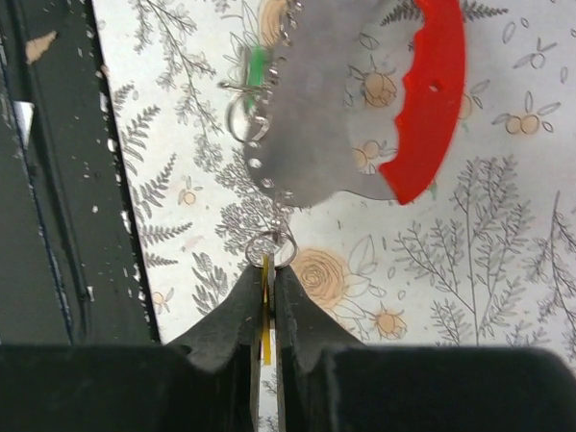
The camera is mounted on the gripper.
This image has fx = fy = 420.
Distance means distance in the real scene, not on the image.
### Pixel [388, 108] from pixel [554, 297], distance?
14.6 cm

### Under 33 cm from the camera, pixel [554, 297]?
yes

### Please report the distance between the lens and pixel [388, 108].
22.9 cm

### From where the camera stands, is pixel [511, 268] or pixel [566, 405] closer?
pixel [566, 405]

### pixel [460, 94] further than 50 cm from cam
no

